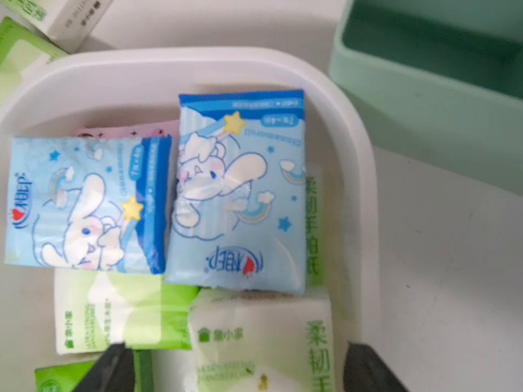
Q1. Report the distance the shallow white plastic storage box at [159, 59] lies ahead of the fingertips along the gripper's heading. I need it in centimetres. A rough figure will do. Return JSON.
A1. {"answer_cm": 9}

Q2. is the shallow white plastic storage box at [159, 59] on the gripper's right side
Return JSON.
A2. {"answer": false}

